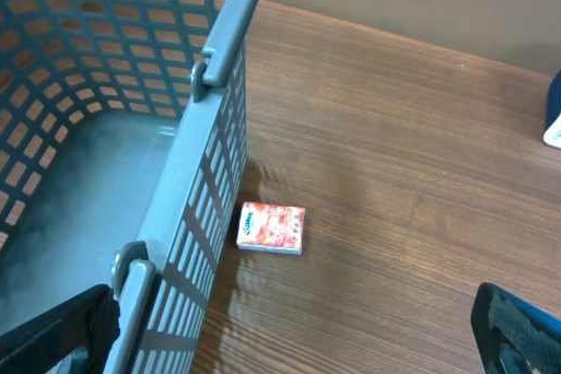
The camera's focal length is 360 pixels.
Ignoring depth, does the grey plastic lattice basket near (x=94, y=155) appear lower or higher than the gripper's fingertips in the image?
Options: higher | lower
higher

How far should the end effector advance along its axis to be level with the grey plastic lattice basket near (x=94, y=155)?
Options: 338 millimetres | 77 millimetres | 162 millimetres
338 millimetres

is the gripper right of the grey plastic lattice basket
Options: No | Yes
Yes

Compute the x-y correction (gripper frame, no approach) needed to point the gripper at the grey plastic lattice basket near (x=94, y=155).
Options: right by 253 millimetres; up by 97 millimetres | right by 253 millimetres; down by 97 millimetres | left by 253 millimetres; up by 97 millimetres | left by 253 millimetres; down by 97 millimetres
left by 253 millimetres; down by 97 millimetres

